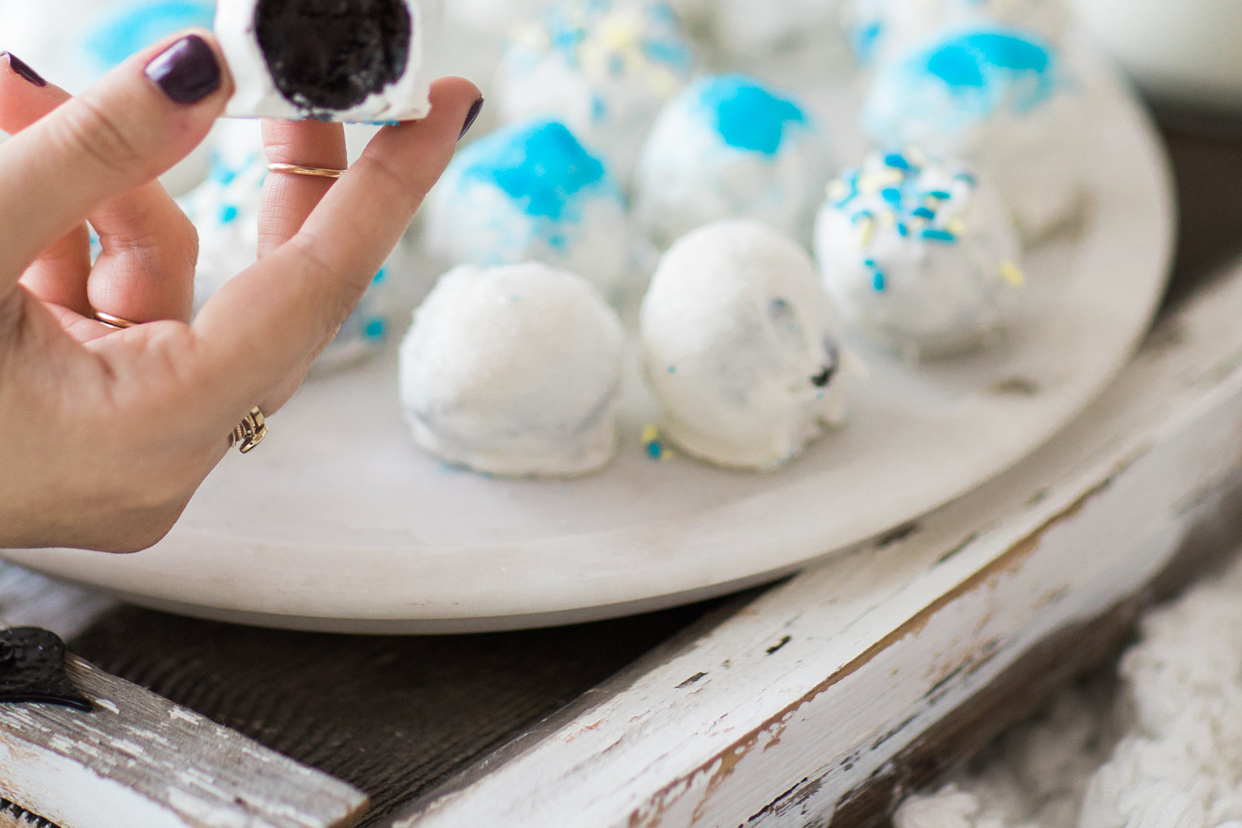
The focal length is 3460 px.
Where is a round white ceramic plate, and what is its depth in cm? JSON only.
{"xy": [642, 508], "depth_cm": 59.0}
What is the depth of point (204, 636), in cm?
59.0
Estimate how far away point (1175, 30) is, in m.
0.733
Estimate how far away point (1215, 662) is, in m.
0.617
